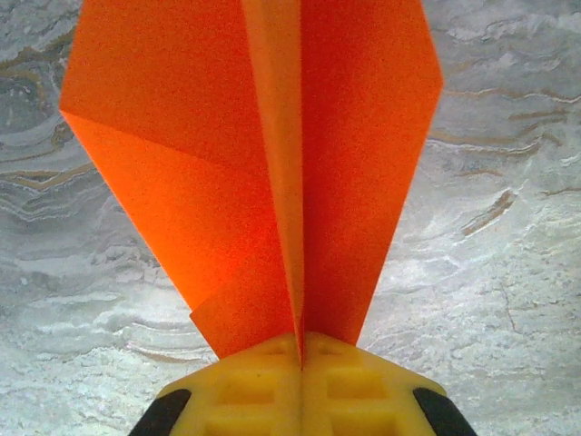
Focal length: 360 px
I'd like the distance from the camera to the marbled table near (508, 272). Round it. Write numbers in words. fourteen centimetres
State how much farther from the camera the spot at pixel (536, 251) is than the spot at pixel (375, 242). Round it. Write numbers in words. five centimetres
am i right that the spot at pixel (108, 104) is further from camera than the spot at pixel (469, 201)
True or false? false
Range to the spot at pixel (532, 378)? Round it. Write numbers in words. fourteen centimetres
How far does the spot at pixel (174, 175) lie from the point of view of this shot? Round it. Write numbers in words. eight centimetres
